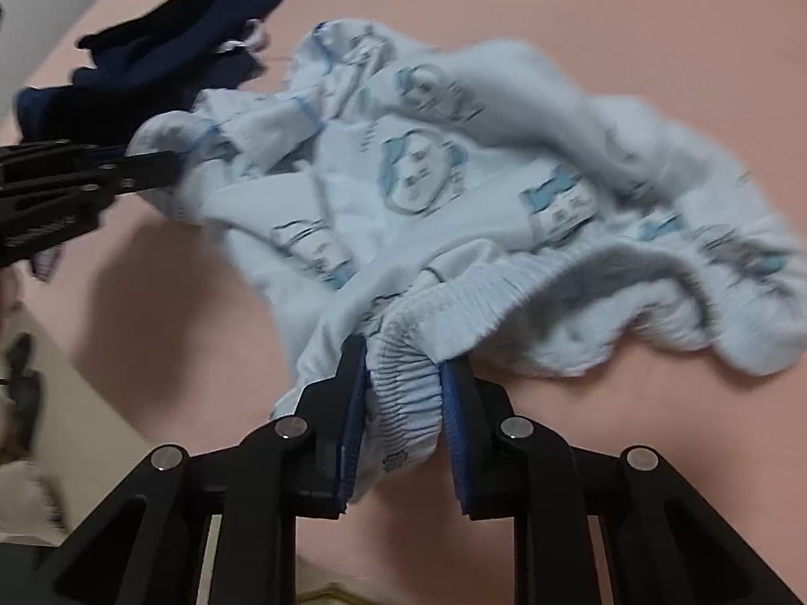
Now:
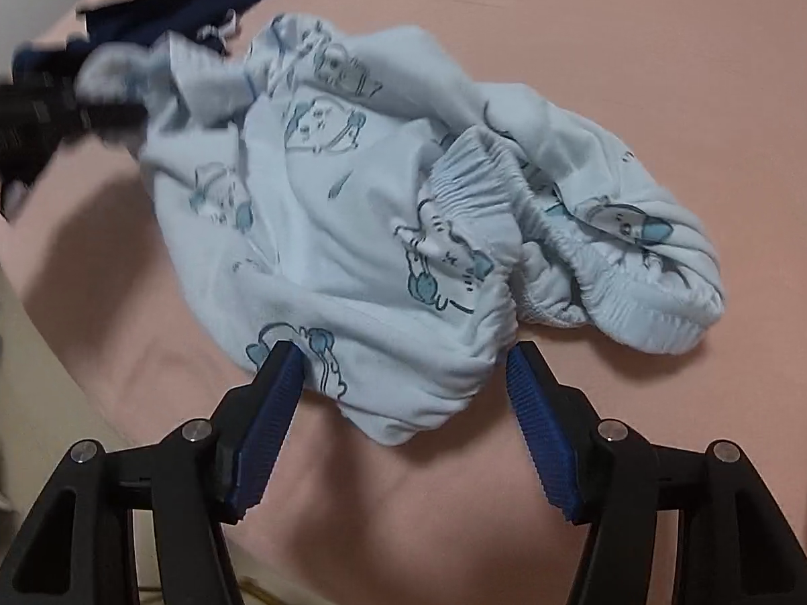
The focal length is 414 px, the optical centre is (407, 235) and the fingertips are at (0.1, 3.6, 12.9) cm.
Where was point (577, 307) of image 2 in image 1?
[701, 333]
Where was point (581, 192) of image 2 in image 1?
[702, 215]
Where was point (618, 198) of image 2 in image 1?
[743, 228]
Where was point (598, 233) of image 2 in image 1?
[718, 258]
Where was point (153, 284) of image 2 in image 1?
[239, 341]
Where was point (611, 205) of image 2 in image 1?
[738, 237]
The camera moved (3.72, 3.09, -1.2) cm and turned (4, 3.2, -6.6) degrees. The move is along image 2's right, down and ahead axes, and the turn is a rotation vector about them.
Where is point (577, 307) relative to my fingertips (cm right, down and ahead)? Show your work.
Same point in image 1: (701, 333)
Lens distortion: too large to triangulate
Depth ≈ 13.7 cm
Right of the camera ≈ 6.1 cm
Down from the camera ≈ 2.6 cm
Offset = (right, down, depth) - fingertips = (6.1, 2.6, 13.7) - (0.1, 3.6, 12.9) = (6.0, -1.0, 0.8) cm
Would closing now pinch that exact spot? no
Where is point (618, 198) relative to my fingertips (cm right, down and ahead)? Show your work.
Same point in image 1: (743, 228)
Lens distortion: too large to triangulate
Depth ≈ 12.7 cm
Right of the camera ≈ 7.2 cm
Down from the camera ≈ -1.3 cm
Offset = (right, down, depth) - fingertips = (7.2, -1.3, 12.7) - (0.1, 3.6, 12.9) = (7.1, -4.9, -0.2) cm
Would closing now pinch that exact spot? no
